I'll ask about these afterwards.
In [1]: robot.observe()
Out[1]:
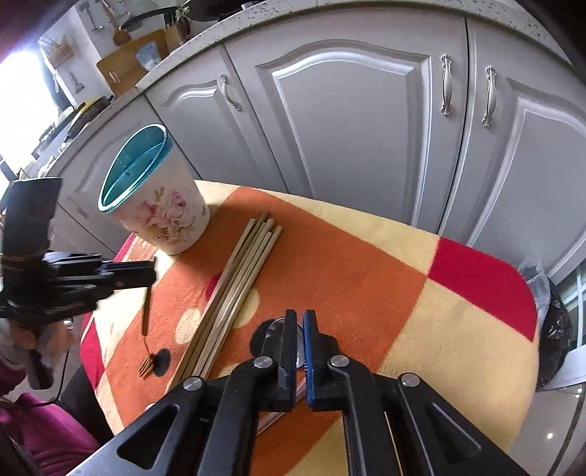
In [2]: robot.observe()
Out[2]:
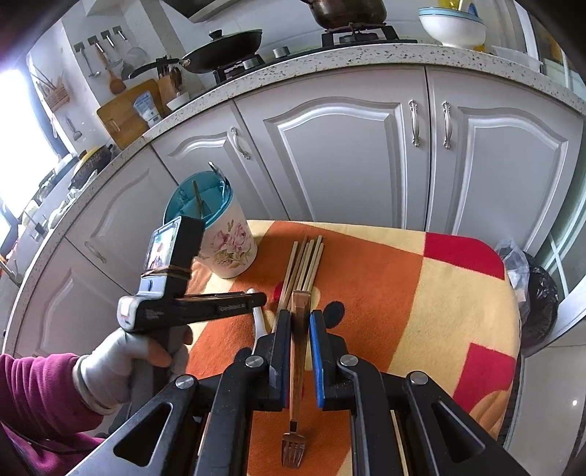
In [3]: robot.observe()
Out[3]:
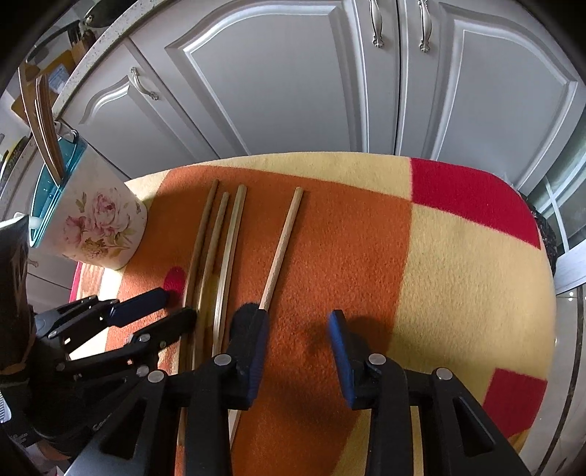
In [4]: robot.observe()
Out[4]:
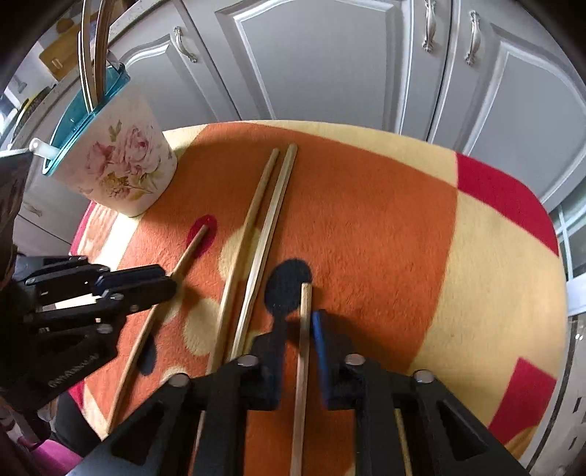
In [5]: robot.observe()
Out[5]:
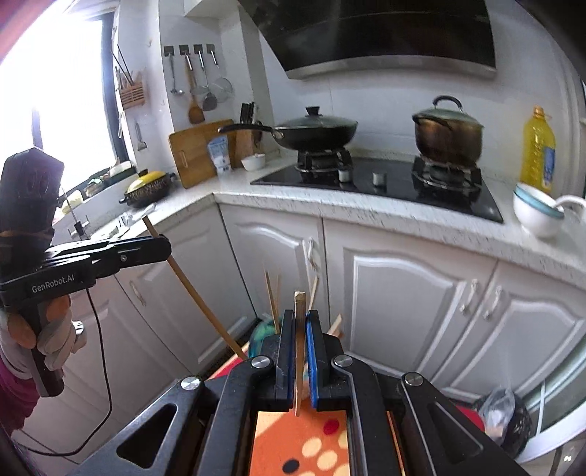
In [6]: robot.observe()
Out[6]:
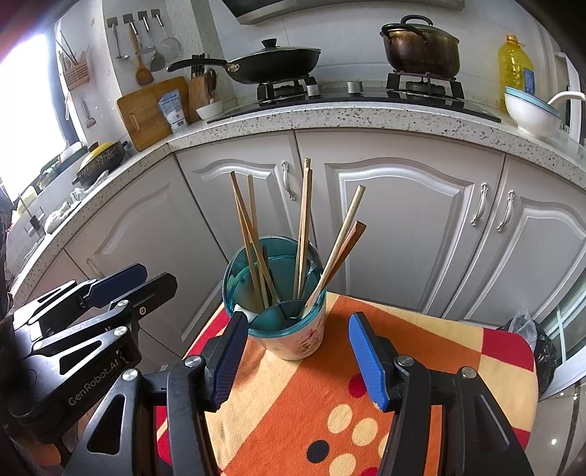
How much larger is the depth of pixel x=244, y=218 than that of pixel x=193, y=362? about 181 mm
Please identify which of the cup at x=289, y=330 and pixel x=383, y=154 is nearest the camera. the cup at x=289, y=330
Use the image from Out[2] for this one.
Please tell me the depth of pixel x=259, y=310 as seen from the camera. about 290 mm
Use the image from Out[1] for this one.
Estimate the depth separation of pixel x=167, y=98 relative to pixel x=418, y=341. about 341 mm
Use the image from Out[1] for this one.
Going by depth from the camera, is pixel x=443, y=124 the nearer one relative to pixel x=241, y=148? yes
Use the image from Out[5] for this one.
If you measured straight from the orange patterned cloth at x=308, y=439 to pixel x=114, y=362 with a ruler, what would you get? about 725 mm
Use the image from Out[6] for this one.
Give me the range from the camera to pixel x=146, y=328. about 640 mm
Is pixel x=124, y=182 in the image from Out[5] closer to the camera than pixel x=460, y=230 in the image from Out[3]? no
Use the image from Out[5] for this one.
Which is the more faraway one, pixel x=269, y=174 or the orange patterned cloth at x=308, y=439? pixel x=269, y=174
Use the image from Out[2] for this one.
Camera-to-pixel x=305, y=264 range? about 320 mm
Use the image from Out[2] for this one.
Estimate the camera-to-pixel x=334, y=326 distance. about 255 mm
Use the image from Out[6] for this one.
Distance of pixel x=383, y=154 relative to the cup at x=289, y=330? about 365 mm
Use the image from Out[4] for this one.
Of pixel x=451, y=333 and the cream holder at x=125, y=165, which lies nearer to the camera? pixel x=451, y=333
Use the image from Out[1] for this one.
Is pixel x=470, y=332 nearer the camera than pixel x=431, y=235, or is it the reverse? pixel x=470, y=332
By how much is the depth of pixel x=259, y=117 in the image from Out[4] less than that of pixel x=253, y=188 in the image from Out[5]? 226 mm
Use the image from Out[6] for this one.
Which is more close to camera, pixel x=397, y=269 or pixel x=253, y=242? pixel x=253, y=242
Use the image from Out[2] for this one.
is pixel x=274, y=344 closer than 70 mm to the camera no
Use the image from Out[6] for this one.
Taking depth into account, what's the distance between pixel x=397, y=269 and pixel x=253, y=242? about 466 mm
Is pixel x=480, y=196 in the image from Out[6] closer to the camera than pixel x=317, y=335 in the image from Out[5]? no
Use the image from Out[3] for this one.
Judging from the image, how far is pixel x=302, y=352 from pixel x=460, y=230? about 134 mm
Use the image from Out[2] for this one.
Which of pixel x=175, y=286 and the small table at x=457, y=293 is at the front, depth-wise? pixel x=175, y=286
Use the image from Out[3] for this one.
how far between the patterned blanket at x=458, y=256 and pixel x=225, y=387 about 150 mm
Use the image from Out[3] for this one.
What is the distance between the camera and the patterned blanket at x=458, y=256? about 121 mm
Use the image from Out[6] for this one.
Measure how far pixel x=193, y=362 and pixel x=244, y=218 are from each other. about 202 mm
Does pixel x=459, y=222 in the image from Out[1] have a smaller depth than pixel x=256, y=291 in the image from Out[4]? no
